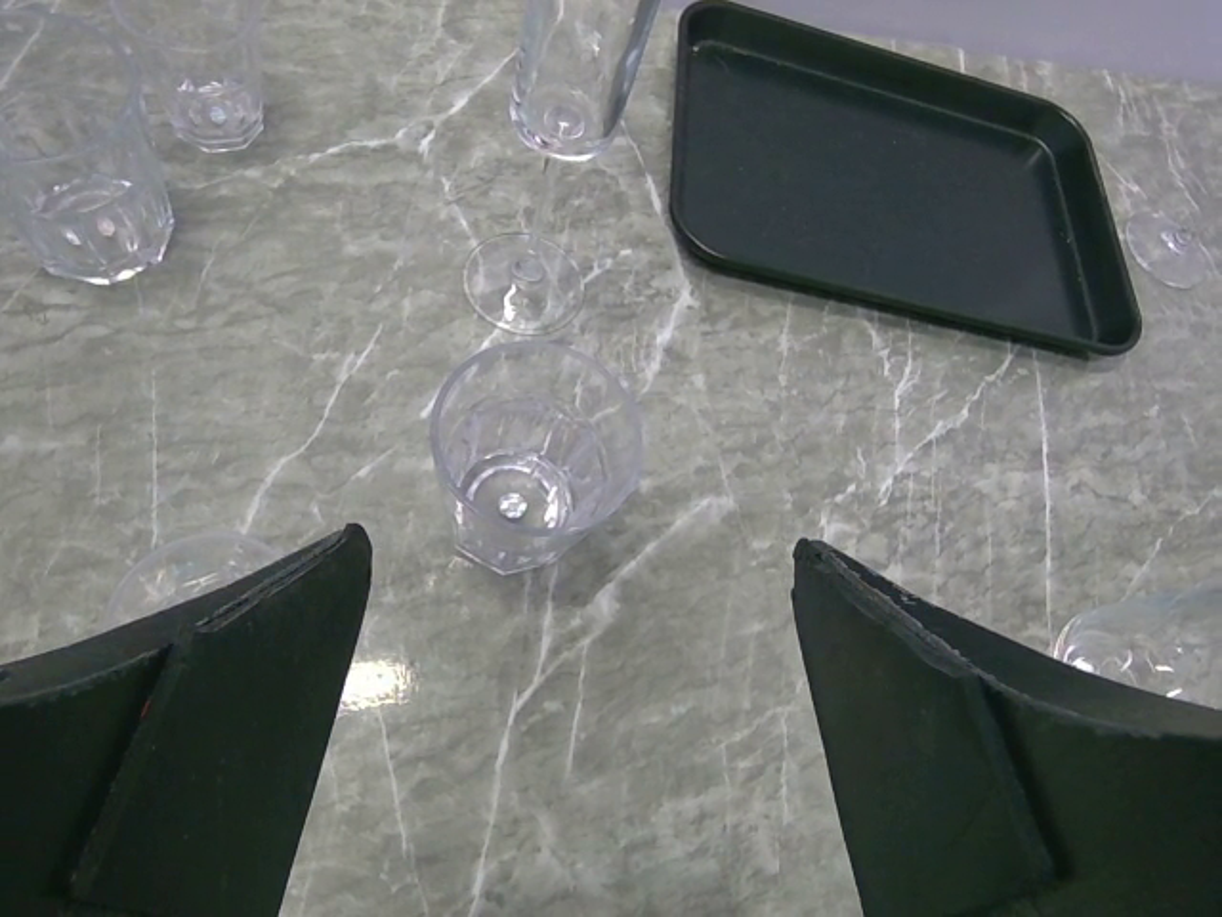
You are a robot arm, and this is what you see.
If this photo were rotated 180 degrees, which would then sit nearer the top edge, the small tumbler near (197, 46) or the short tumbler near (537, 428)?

The short tumbler.

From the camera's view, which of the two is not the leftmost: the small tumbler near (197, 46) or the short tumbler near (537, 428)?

The short tumbler.

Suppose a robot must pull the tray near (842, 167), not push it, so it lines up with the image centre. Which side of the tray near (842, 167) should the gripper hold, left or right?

Left.

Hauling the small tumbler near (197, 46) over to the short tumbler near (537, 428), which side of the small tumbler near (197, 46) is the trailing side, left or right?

Left.

